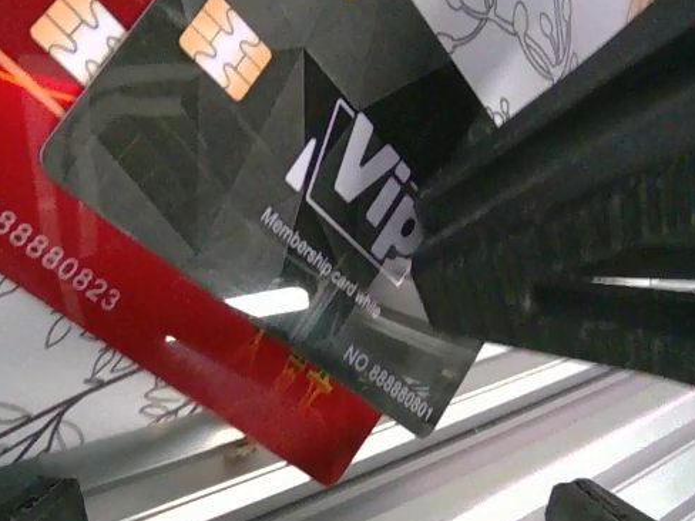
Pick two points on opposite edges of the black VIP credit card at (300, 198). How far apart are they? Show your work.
Actual size ≈ 5.4 cm
Opposite edges: (228, 302), (425, 21)
Apparent size = √((425 - 228)² + (302 - 21)²) = 343 px
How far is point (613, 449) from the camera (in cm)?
16.4
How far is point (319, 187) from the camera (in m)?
0.09
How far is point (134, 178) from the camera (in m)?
0.08
